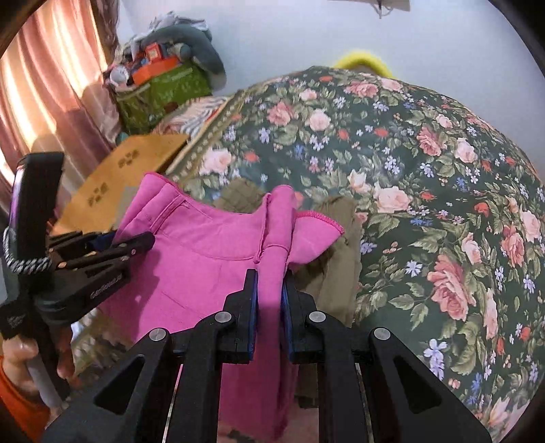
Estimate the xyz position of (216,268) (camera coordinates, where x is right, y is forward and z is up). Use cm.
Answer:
(-3.7, 15.2, -3.2)

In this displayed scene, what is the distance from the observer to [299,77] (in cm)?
36.4

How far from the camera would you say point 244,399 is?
7.7 cm

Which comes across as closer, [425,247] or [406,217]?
[425,247]

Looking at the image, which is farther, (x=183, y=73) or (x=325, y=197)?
(x=183, y=73)

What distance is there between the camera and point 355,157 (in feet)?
0.923

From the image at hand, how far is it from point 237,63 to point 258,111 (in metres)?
1.078

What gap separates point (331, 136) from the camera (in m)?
0.299

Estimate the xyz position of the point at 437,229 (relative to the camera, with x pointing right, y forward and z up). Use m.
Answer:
(0.161, 0.149, -0.003)

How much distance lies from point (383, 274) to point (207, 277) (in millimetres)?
133

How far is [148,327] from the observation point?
0.455ft

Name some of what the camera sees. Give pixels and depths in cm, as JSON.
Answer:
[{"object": "olive garment", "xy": [333, 259], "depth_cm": 13.8}, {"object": "bed", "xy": [425, 163], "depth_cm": 24.5}]

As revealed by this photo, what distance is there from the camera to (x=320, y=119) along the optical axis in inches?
12.24

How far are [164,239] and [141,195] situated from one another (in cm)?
6.4

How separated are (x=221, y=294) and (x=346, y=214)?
0.404 ft

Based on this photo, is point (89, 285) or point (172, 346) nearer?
point (172, 346)

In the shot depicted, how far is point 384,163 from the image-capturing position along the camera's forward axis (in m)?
0.266

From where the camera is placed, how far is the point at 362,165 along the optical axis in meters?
0.275
